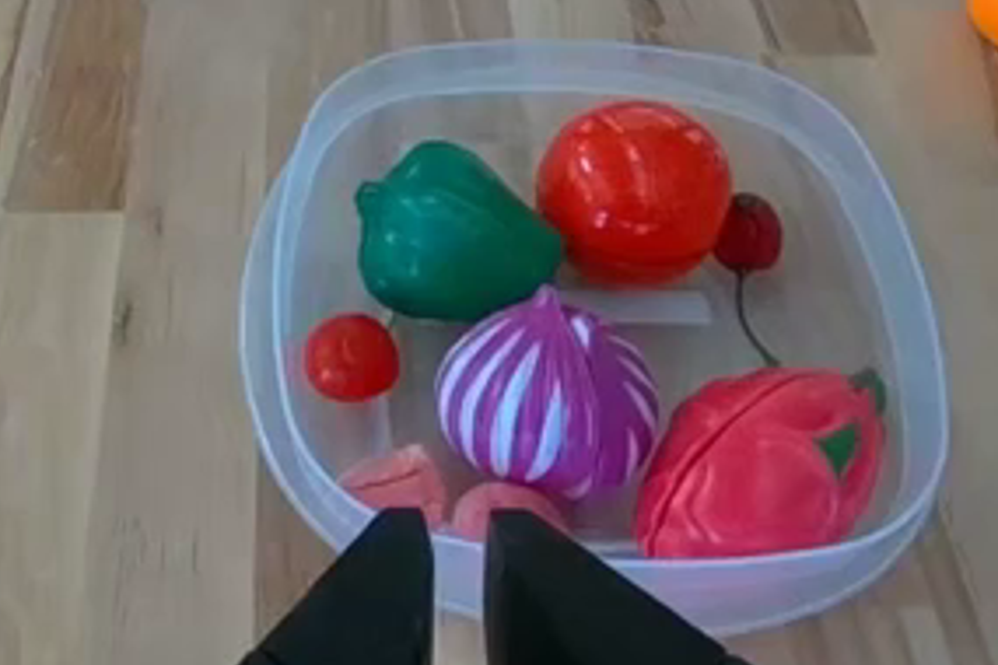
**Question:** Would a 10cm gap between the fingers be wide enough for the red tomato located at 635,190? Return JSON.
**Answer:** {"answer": true}

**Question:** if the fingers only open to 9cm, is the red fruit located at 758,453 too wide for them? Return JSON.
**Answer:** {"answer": false}

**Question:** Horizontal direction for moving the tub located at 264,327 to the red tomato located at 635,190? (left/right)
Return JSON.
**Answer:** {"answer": "right"}

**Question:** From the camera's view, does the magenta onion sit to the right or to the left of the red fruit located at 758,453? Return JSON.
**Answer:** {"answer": "left"}

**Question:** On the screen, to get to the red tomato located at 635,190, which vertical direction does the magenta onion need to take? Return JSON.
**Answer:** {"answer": "up"}

